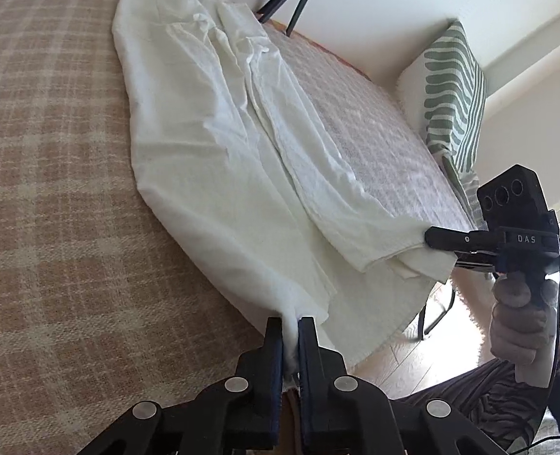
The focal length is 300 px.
Estimate the camera's range to the green striped pillow at pixel [453, 101]. (in inches) Return JSON.
Answer:
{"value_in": 30.5}
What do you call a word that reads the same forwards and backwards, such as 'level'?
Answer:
A word that reads the same both ways is called a palindrome.
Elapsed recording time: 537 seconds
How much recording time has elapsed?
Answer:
The elapsed recording time is 537 seconds.
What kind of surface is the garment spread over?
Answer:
A brownish woven, checked fabric surface
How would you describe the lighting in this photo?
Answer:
Soft and fairly dim indoor light
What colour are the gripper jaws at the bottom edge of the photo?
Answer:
The gripper jaws are black.
